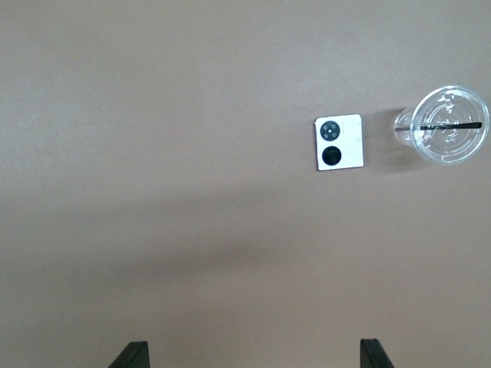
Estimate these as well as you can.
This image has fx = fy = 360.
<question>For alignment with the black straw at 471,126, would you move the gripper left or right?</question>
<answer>Looks like right.</answer>
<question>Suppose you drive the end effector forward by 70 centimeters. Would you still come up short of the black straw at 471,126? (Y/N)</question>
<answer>N</answer>
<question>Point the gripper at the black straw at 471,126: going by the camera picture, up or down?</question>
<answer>Looks like up.</answer>
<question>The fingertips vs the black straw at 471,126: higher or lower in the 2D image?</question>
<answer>The fingertips are lower in the 2D image.</answer>
